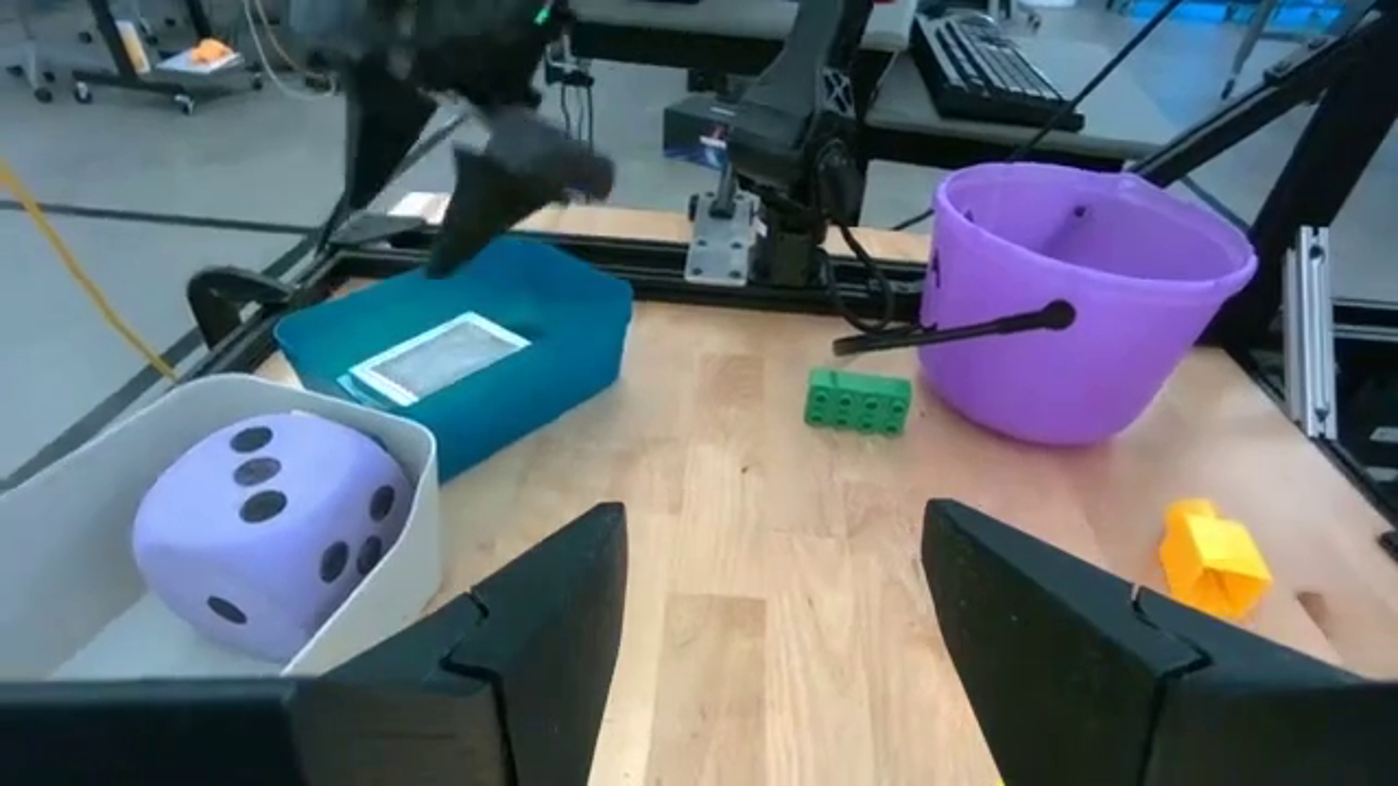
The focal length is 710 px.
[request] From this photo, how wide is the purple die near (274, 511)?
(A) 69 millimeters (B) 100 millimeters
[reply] B
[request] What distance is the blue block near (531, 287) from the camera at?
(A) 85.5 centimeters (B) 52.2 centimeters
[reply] B
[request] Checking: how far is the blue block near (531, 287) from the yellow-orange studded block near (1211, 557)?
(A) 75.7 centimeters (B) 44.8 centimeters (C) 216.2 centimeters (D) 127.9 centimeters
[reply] B
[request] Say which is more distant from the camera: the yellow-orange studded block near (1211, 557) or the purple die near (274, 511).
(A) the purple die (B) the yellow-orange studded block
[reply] B
